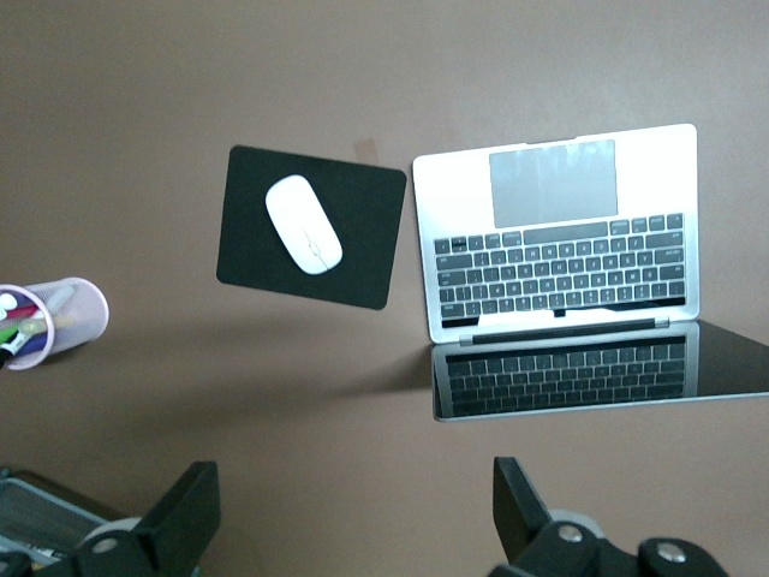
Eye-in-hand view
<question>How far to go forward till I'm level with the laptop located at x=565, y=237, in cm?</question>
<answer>Approx. 35.7 cm.</answer>
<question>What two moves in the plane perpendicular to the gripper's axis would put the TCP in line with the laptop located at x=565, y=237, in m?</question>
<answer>You'd move 0.205 m to the right and 0.093 m up.</answer>
